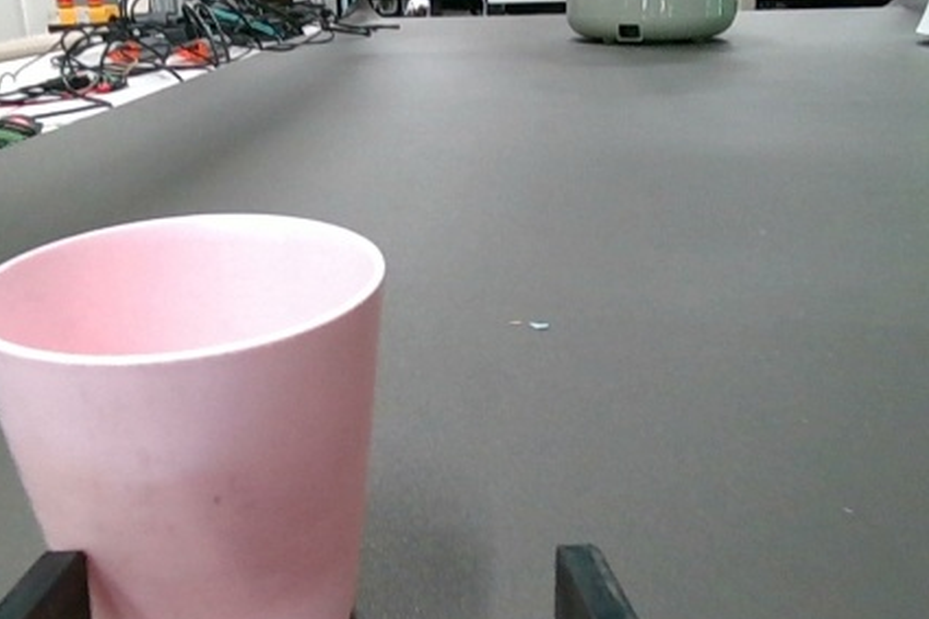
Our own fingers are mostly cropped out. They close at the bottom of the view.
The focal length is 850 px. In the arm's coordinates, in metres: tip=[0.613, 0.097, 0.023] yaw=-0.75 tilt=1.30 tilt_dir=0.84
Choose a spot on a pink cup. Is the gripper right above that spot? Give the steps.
Pink cup: pixel (178, 366)
Spot straight below the gripper: (327, 609)
Gap right in the image: about -0.015 m
Gap up in the image: about -0.021 m, ignoring height (the point only appears above the landing spot because of the viewpoint)
Image right, in the arm's axes = (cos(yaw), sin(yaw)) = (cos(-0.75), sin(-0.75)) = (0.732, -0.682)
Image up, in the arm's axes = (-sin(yaw), cos(yaw)) = (0.682, 0.732)
Move = gap right * image right + gap up * image up = -0.015 * (0.732, -0.682) + (-0.021) * (0.682, 0.732) = (-0.025, -0.005) m
New position = tip + move = (0.613, 0.097) + (-0.025, -0.005) = (0.588, 0.092) m
Length of the move = sqrt((-0.025)^2 + (-0.005)^2) = 0.025 m
Lined up (within 0.02 m)? 0.025 >= 0.02, so no
